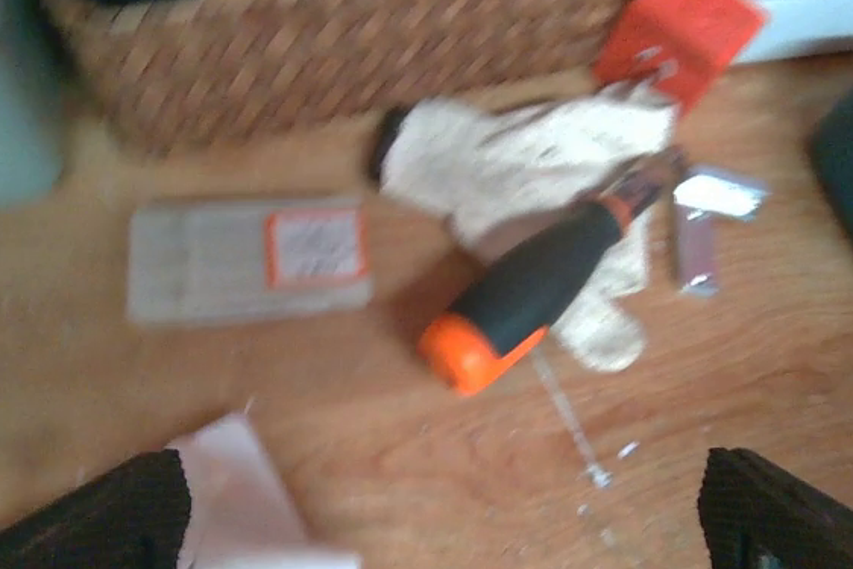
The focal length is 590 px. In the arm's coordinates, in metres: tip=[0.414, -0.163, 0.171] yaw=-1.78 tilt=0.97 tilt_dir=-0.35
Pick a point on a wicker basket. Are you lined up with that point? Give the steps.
Wicker basket: at (204, 72)
Where the gripper would land if lowered straight down: (371, 547)
Error right in the image ~ -0.082 m
Error up in the image ~ 0.171 m
Image right, in the arm's axes = (cos(yaw), sin(yaw)) = (cos(-1.78), sin(-1.78)) = (-0.208, -0.978)
Image up, in the arm's axes = (-sin(yaw), cos(yaw)) = (0.978, -0.208)
Move = error right * image right + error up * image up = -0.082 * (-0.208, -0.978) + 0.171 * (0.978, -0.208) = (0.184, 0.045) m
Target = tip + move = (0.414, -0.163) + (0.184, 0.045) = (0.598, -0.118) m
Length of the move = sqrt(0.184**2 + 0.045**2) = 0.189 m
Lined up (within 0.02 m)? 0.189 >= 0.02, so no
